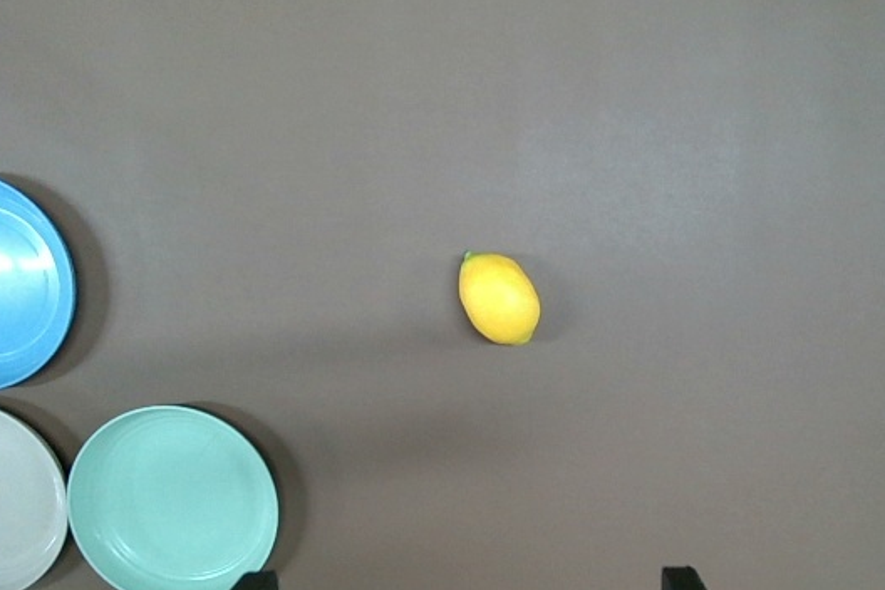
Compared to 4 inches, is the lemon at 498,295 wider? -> no
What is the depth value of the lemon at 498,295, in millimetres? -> 540 millimetres, roughly.
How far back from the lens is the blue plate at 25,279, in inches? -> Around 23.0 inches.
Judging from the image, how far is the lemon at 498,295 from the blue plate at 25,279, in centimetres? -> It's about 43.4 centimetres.
